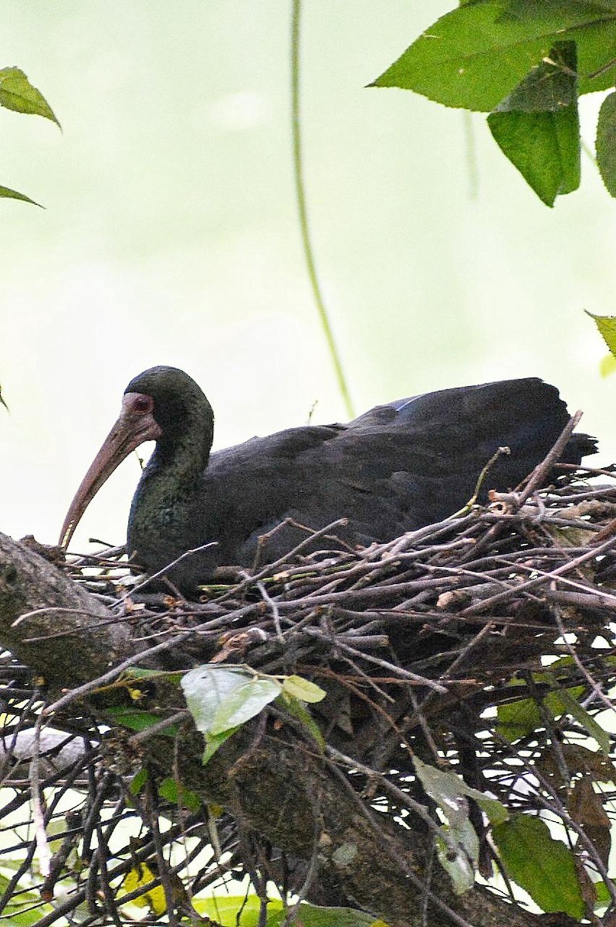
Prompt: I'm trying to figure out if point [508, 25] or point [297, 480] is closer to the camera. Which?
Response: point [508, 25]

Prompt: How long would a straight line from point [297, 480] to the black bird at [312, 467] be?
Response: roughly 20 millimetres

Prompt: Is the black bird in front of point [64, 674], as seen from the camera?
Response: no

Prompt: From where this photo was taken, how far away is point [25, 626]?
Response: roughly 1077 millimetres

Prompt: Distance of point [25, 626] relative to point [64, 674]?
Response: roughly 63 millimetres

